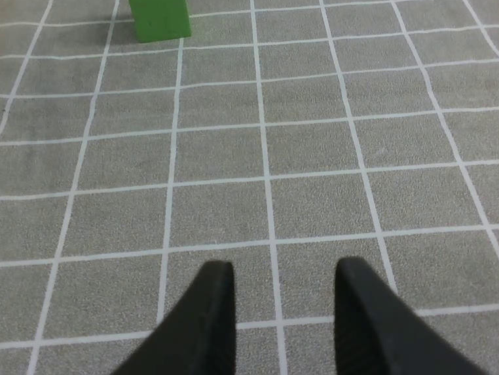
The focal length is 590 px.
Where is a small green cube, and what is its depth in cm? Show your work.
Location: (159, 3)
Edges: (130, 7), (186, 0)
Span in the image = sqrt((186 - 130)^2 + (7 - 0)^2) = 56 px
Real span ≈ 3.3 cm
Depth = focal length * real span / span in the image = 590 * 3.3 / 56 = 34.8 cm
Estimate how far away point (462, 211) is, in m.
0.27
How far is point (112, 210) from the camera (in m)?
0.28
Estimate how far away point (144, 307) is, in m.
0.24
